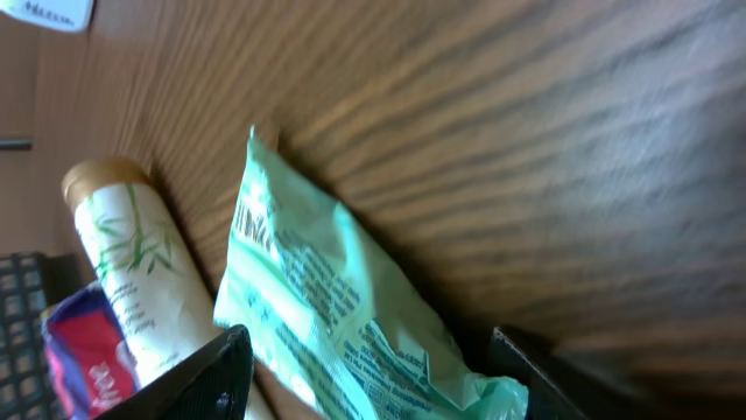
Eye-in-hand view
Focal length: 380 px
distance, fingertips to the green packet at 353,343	0.004 meters
